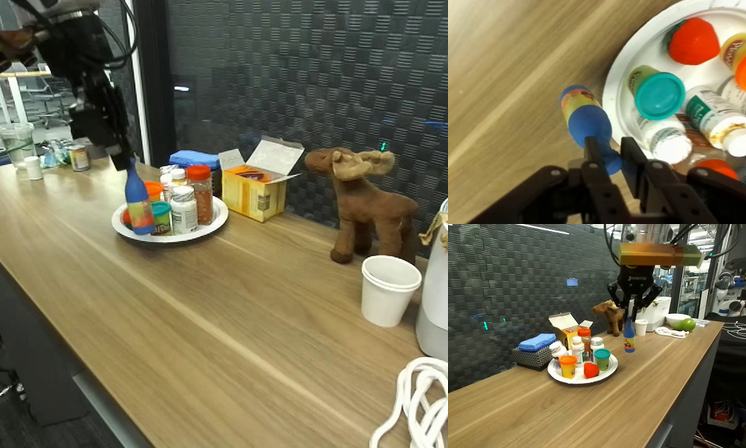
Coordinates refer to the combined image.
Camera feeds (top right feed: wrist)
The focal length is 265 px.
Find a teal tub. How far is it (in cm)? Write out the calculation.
Position in the image: (660, 95)
Edge pixels: (646, 119), (661, 71)
Size in the image = sqrt((661 - 646)^2 + (119 - 71)^2) = 50 px
Real size ≈ 5.1 cm
Distance = focal length * real size / size in the image = 265 * 5.1 / 50 = 27.0 cm
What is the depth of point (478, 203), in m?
0.422
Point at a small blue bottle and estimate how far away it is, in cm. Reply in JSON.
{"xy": [588, 121], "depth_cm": 19.0}
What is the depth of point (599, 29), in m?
0.285
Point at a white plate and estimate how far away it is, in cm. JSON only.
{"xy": [612, 91], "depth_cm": 30.4}
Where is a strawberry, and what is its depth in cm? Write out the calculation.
Position in the image: (695, 40)
Edge pixels: (683, 24), (701, 62)
Size in the image = sqrt((701 - 683)^2 + (62 - 24)^2) = 42 px
Real size ≈ 4.2 cm
Distance = focal length * real size / size in the image = 265 * 4.2 / 42 = 26.5 cm
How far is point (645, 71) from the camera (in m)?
0.284
